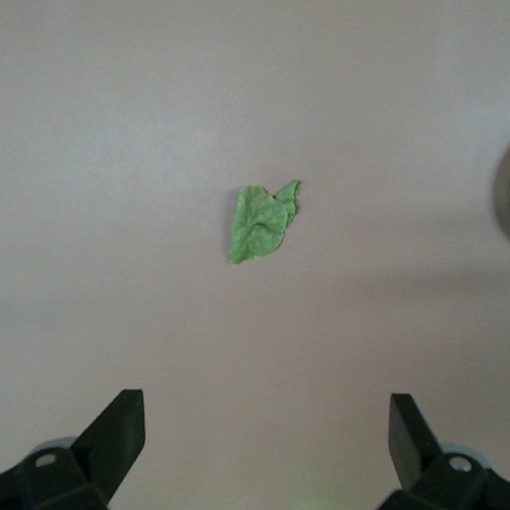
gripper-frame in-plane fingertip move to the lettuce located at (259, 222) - left 3.8 cm / up 7.3 cm
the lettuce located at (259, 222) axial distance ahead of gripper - 43.0 cm
